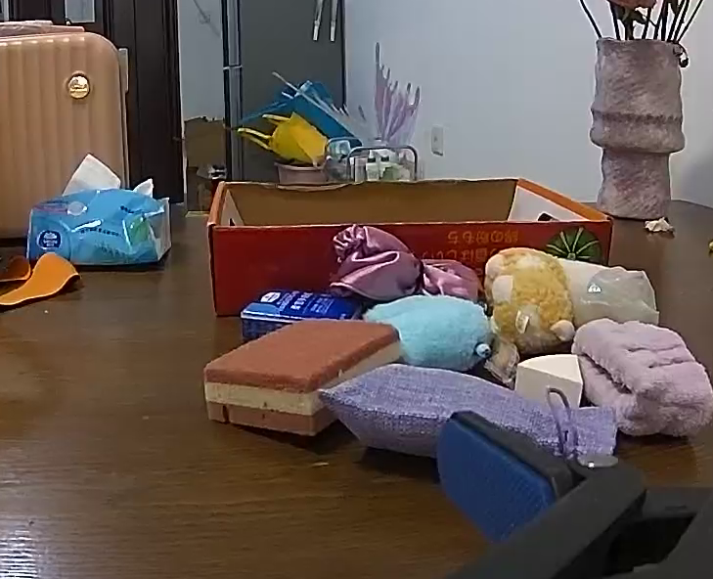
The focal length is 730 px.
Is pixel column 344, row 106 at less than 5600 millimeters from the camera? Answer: yep
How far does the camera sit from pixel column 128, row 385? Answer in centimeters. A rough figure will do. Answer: 42 centimeters
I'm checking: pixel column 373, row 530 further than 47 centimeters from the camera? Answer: nope
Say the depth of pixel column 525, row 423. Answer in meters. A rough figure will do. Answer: 0.31 meters
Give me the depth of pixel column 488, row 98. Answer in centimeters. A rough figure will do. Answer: 188 centimeters
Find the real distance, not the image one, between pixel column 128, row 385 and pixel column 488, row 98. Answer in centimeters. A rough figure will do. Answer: 164 centimeters
